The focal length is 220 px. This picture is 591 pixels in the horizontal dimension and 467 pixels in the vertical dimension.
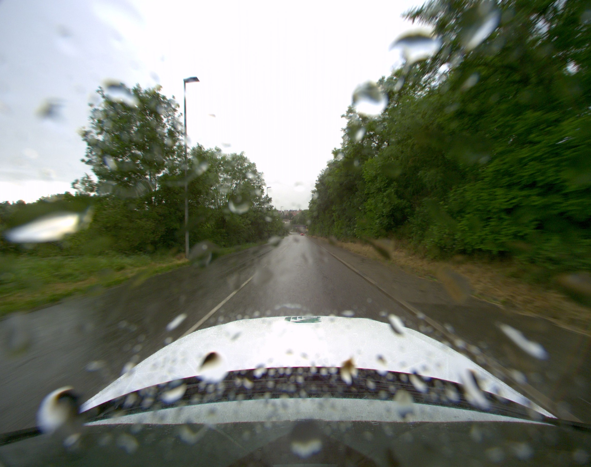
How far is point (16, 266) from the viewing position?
21.2 ft

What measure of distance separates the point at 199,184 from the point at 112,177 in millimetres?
4173

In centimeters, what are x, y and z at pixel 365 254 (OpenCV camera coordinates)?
(453, 149, 1530)

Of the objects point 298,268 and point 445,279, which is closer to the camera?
point 445,279

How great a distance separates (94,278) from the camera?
22.9 feet

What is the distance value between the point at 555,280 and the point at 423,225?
545 centimetres

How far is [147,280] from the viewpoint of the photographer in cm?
776

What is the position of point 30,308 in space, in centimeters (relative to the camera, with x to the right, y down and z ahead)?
(-574, 160, 472)

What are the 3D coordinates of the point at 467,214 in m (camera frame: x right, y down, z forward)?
(5.08, -0.52, 6.70)

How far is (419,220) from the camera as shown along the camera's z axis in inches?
389

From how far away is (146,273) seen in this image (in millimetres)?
8431

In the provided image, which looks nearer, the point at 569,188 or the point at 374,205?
the point at 569,188

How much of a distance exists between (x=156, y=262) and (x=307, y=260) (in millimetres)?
7573

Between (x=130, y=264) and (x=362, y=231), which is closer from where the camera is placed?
(x=130, y=264)

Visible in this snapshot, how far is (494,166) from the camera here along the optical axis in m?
5.93

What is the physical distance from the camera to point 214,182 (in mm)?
15224

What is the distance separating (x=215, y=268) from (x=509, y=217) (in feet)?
33.7

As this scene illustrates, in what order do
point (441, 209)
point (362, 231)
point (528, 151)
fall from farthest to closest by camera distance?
point (362, 231) → point (441, 209) → point (528, 151)

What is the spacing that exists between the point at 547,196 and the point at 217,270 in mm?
10583

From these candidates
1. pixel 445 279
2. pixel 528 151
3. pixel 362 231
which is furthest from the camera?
pixel 362 231

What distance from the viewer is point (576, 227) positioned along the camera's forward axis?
4.98m

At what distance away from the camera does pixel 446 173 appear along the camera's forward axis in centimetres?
892

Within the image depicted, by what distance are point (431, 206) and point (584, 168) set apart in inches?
239
